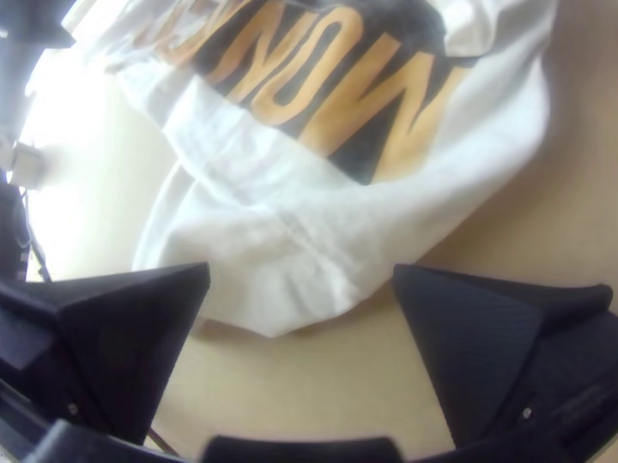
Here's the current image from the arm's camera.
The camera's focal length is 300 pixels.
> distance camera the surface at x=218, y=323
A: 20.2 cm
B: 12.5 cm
A
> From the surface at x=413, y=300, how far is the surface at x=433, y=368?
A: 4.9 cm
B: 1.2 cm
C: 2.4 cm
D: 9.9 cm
C
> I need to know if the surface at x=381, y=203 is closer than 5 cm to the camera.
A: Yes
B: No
B
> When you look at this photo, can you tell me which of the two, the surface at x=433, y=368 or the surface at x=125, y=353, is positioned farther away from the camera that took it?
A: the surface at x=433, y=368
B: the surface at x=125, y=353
A
